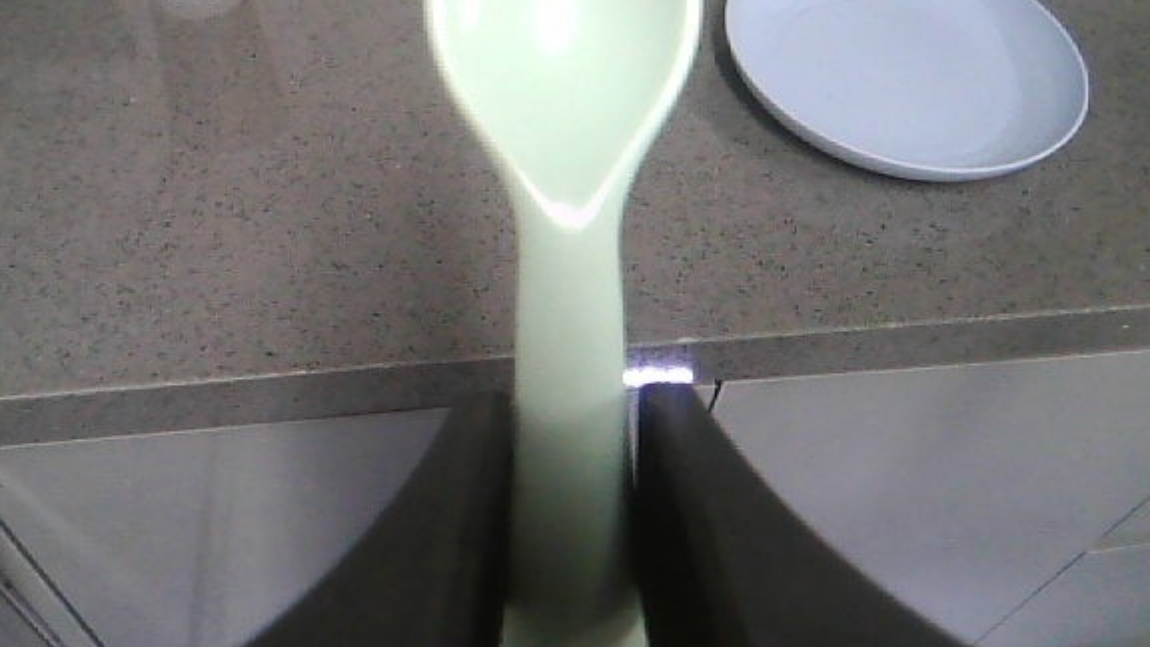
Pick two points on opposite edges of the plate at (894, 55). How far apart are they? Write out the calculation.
True size ~ 22.4 cm
Edge pixels: (727, 8), (1084, 110)
Size in pixels = sqrt((1084 - 727)**2 + (110 - 8)**2) = 371 px
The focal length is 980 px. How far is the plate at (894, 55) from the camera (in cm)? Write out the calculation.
Depth = focal length * true size / size in pixels = 980 * 22.4 / 371 = 59.2 cm
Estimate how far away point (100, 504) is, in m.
0.553
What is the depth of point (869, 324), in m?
0.516
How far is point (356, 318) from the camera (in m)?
0.493
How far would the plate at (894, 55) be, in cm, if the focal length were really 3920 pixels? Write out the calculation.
Depth = focal length * true size / size in pixels = 3920 * 22.4 / 371 = 236.7 cm
